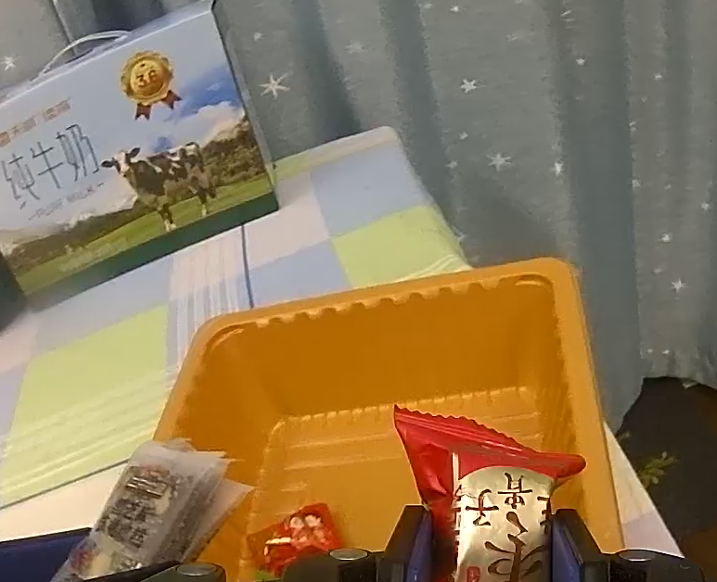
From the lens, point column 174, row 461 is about 21 centimeters away.
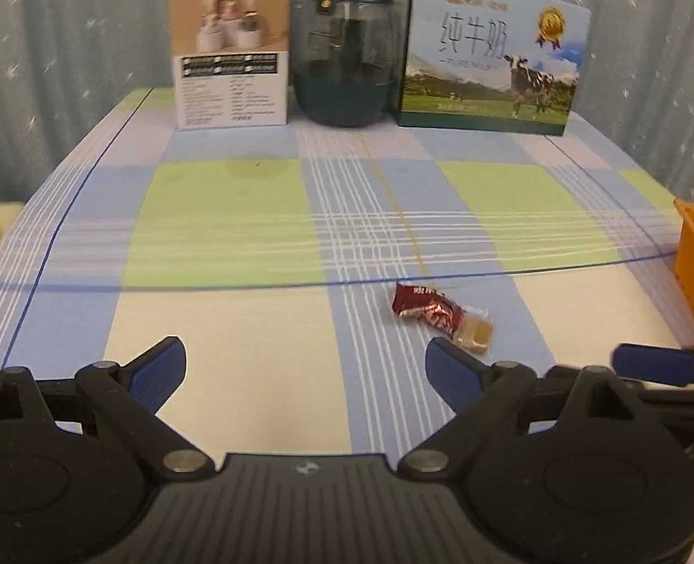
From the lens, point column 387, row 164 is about 42 centimeters away.
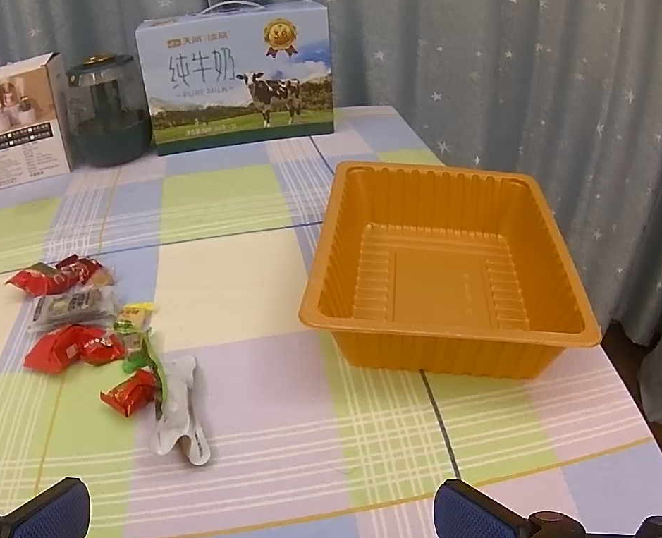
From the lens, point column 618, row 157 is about 111 centimeters away.
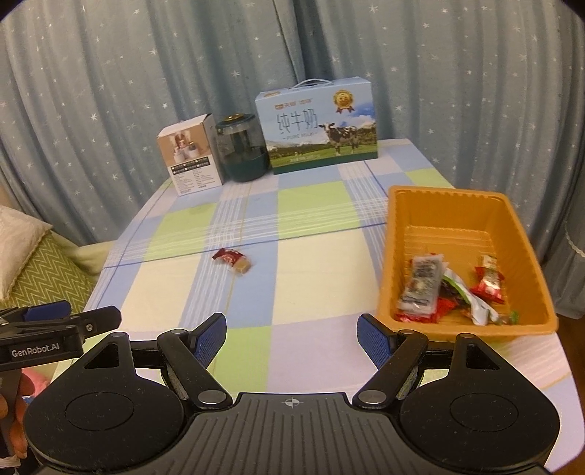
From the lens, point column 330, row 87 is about 54 centimeters away.
